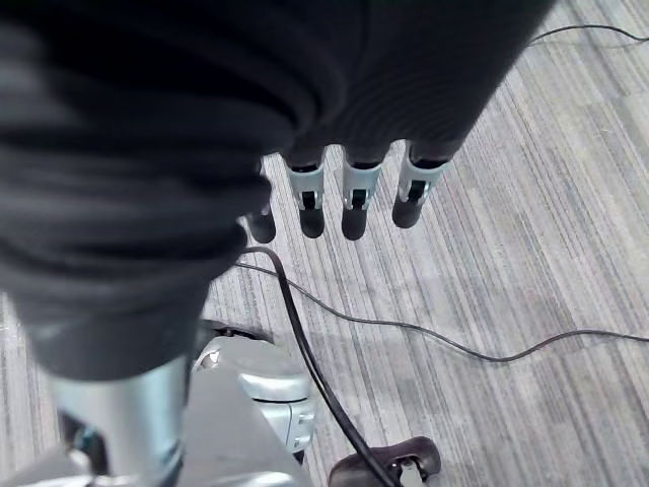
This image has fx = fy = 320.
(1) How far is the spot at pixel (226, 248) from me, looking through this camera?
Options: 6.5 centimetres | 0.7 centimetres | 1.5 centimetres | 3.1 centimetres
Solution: 6.5 centimetres
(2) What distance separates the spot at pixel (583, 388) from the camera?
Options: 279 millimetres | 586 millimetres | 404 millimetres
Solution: 586 millimetres
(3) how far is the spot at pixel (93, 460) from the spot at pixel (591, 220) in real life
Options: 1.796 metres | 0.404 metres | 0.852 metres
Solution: 0.852 metres
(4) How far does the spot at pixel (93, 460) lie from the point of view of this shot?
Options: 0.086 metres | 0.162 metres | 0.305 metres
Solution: 0.086 metres
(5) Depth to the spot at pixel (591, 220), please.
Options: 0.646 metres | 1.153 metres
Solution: 0.646 metres
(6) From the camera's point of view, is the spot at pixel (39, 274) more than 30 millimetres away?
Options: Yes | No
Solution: Yes
